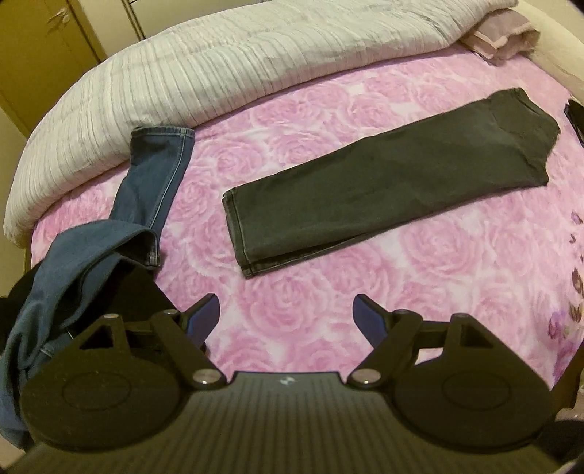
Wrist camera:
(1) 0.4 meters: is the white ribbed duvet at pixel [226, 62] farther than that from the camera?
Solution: Yes.
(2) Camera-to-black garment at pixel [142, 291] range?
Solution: 0.301 meters.
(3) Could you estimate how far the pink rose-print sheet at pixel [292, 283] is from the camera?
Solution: 0.358 meters.
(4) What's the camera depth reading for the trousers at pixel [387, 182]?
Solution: 0.409 meters.
